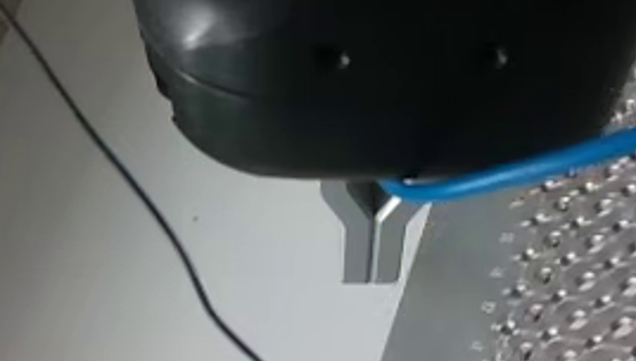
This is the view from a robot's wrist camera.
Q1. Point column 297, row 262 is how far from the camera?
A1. 54.0in

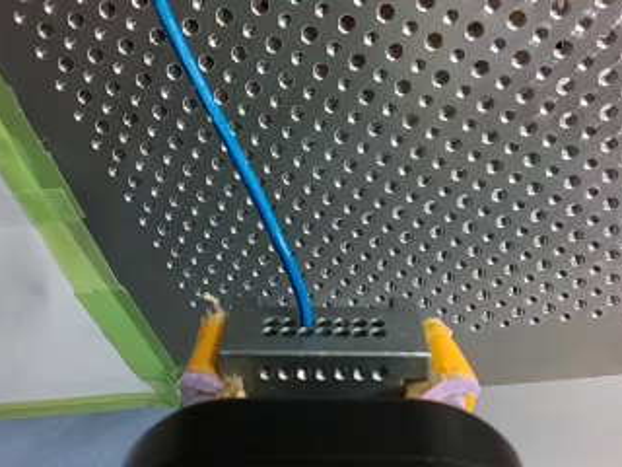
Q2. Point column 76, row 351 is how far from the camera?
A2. 20.0in

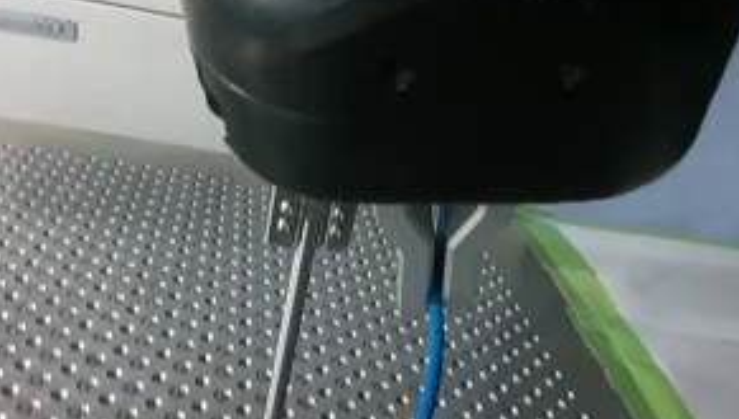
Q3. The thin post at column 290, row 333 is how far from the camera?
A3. 11.8in

